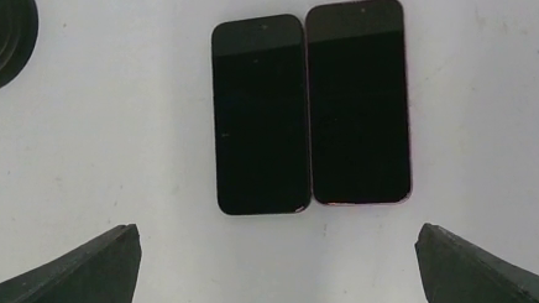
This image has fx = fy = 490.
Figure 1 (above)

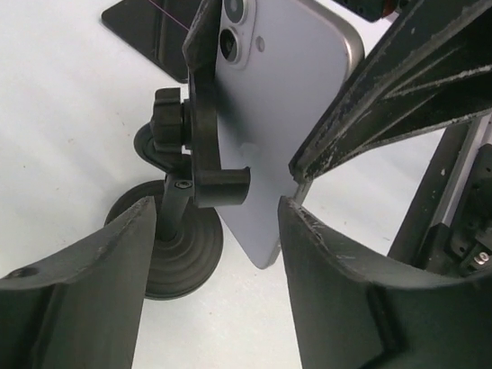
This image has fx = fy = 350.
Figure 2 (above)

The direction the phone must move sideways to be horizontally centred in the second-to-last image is left.
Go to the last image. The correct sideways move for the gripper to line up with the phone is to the left.
